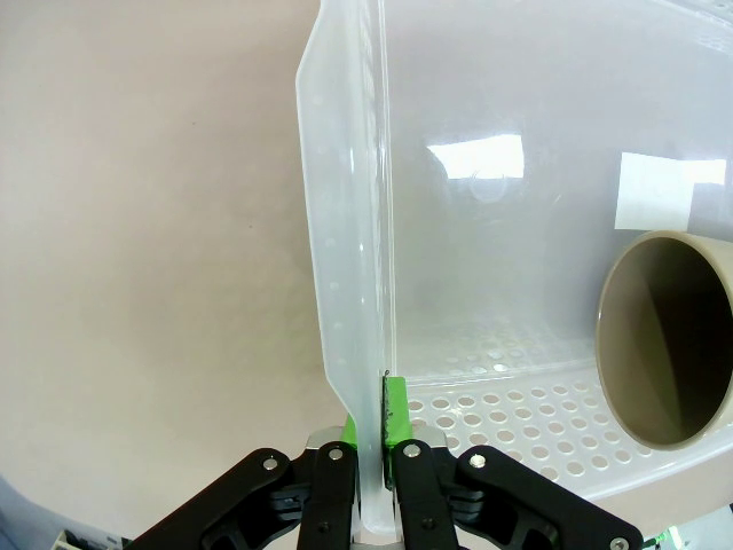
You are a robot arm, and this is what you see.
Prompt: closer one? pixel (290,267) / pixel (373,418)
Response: Pixel (373,418).

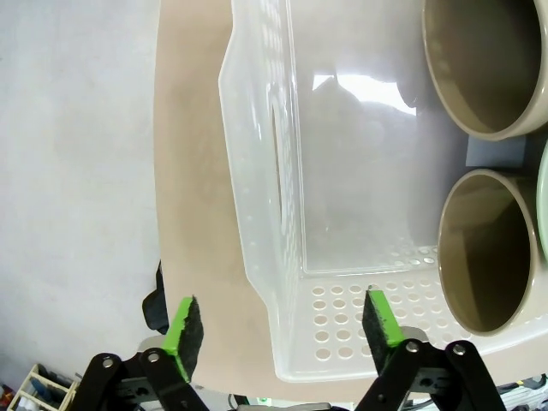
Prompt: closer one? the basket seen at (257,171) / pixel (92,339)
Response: The basket seen at (257,171).

